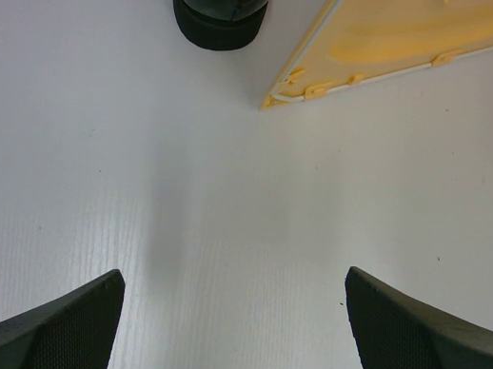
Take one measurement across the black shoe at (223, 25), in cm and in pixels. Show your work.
Actual span ~ 6.4 cm
Opposite edges: (179, 25), (260, 25)
Span in the image = 260 - 179 = 81 px
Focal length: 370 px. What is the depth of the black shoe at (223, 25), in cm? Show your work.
Distance from the camera = focal length * actual span / span in the image = 370 * 6.4 / 81 = 29.2 cm
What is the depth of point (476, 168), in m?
0.347
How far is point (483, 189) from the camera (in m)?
0.348
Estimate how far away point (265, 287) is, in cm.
31.0
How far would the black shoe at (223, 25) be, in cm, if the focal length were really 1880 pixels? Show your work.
Distance from the camera = focal length * actual span / span in the image = 1880 * 6.4 / 81 = 148.5 cm
